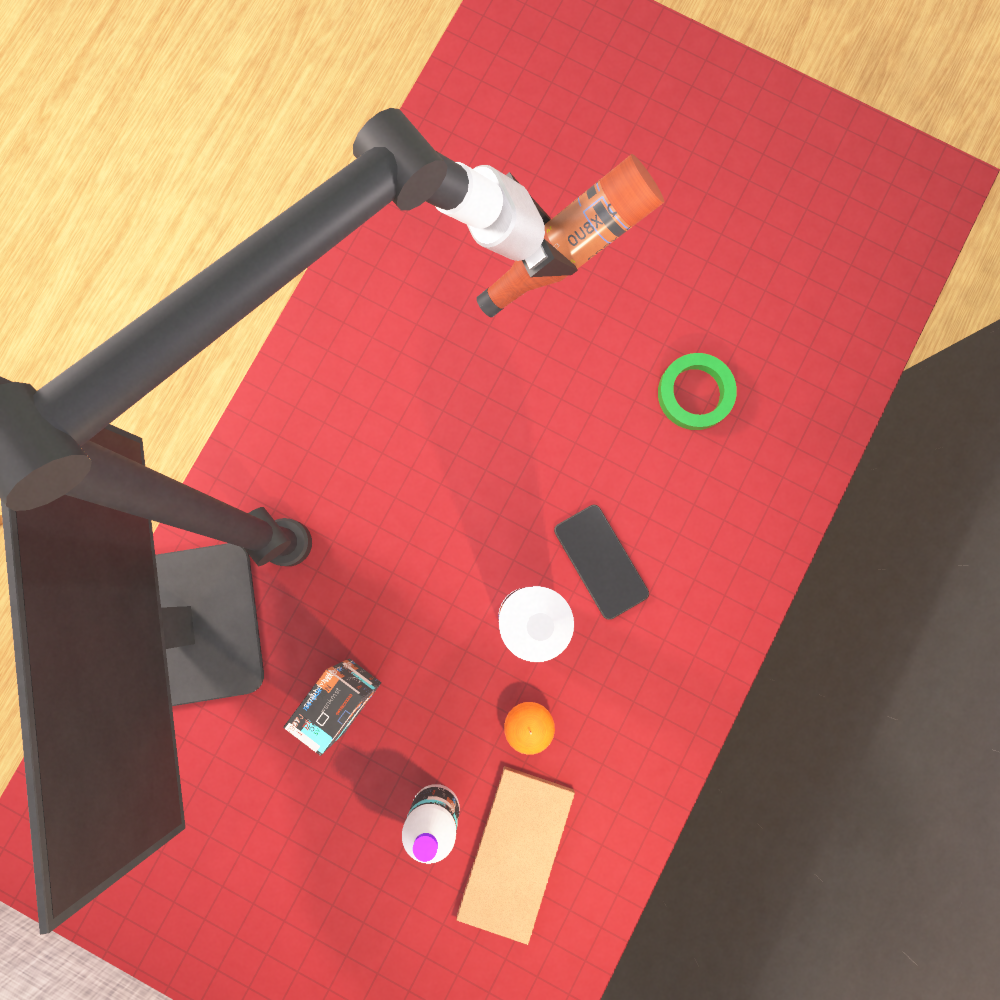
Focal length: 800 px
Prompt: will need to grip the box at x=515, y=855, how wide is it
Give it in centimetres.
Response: 10.4

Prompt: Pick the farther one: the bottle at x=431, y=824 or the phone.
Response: phone

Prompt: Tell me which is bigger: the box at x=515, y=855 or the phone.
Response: box

